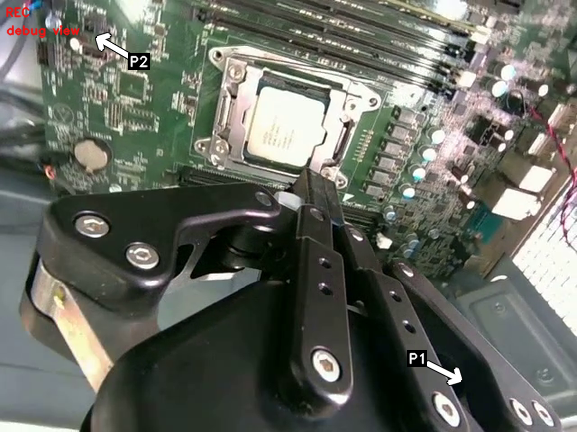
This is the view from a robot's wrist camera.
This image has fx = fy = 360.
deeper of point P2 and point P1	point P2
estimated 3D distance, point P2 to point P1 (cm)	22.6
